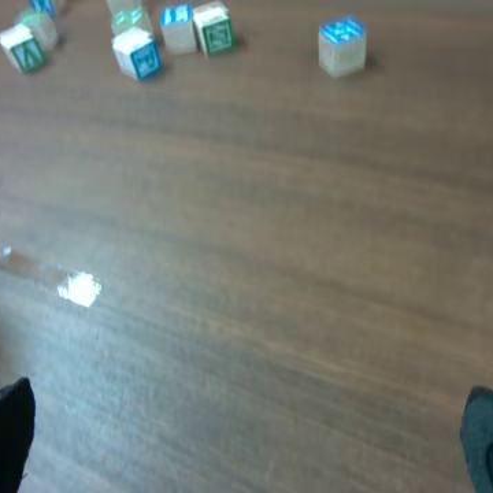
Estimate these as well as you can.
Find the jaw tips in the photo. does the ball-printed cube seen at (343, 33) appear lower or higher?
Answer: Higher
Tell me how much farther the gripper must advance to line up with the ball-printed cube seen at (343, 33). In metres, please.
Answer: 0.33 m
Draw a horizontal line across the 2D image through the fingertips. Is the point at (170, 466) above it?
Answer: No
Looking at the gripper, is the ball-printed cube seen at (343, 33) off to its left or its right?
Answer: Right
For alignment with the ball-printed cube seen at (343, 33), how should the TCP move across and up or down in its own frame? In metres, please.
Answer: 0.07 m right; 0.08 m up
